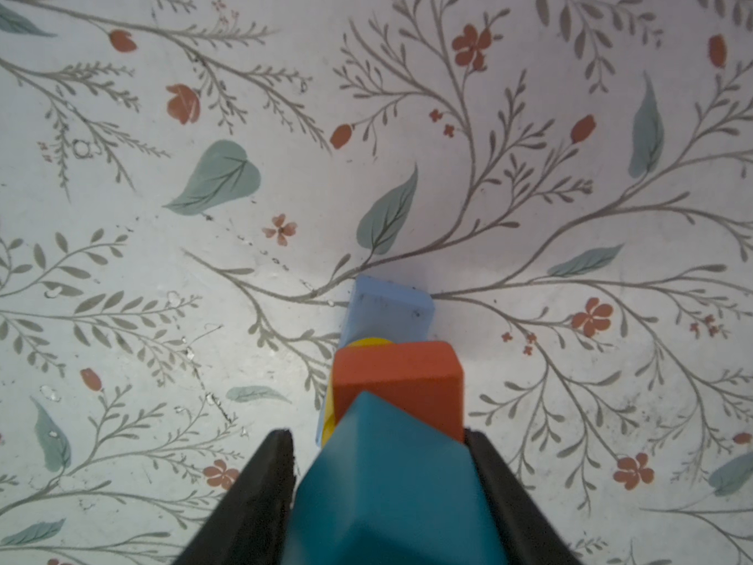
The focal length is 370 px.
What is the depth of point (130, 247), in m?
0.13
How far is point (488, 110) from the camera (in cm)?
12.8
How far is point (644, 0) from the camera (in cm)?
12.2
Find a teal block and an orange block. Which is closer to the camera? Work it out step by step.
Teal block: at (389, 518), depth ≈ 5.5 cm
Orange block: at (411, 373), depth ≈ 8.2 cm
Compare the depths: 5.5 < 8.2
Closer: teal block
